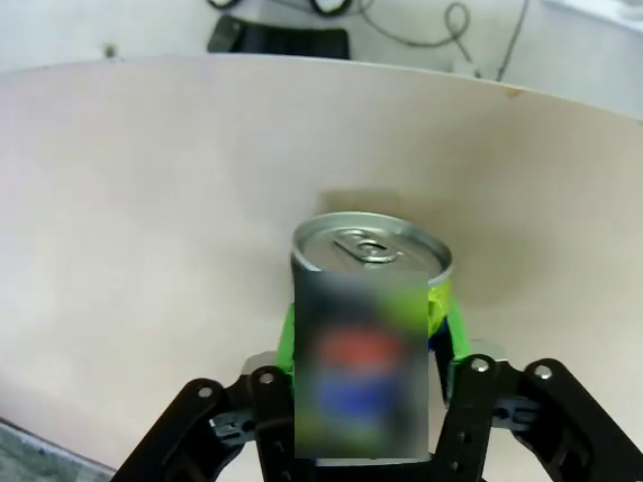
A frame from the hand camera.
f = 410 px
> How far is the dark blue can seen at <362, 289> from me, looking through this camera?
11 centimeters from the camera.
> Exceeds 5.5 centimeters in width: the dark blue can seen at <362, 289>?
no
